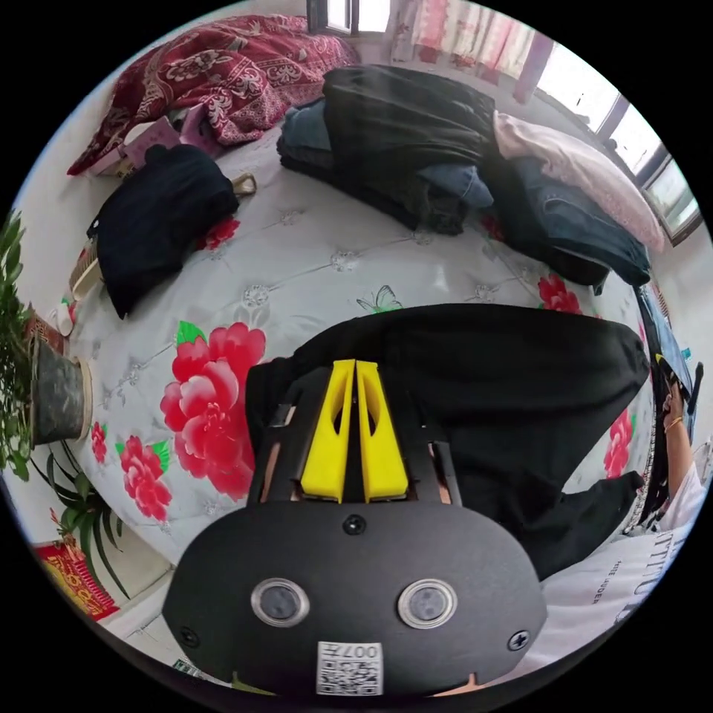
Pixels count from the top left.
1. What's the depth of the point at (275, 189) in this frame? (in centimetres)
24.8
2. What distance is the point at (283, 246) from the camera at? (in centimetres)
22.5
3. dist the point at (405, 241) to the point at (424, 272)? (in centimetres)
5.2
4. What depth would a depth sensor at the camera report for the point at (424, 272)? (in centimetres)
22.9
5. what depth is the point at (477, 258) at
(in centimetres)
24.1
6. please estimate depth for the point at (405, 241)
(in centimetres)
23.6
